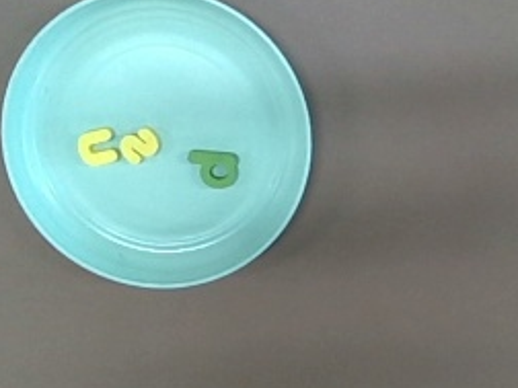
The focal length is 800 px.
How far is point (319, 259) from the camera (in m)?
0.56
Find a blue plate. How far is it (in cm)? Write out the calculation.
Position in the image: (155, 115)
Edges: (3, 137), (309, 137)
Size in the image = 309 - 3 = 306 px
Real size: about 19.8 cm
Distance from the camera = focal length * real size / size in the image = 800 * 19.8 / 306 = 51.8 cm
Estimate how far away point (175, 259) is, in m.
0.54
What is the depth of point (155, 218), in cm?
54.3
